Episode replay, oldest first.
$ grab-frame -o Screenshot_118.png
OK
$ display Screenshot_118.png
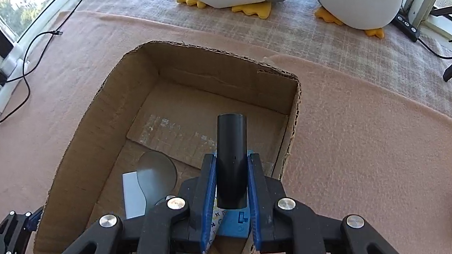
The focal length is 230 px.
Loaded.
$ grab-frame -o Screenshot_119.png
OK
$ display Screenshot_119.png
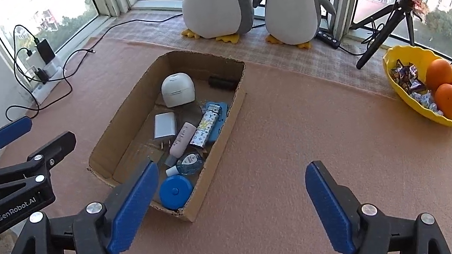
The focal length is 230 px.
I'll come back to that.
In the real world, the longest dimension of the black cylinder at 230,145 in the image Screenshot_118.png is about 5.2 cm.
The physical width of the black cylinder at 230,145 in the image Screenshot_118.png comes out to 1.6 cm.
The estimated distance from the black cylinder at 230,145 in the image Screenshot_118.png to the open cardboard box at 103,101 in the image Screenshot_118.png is 14.3 cm.
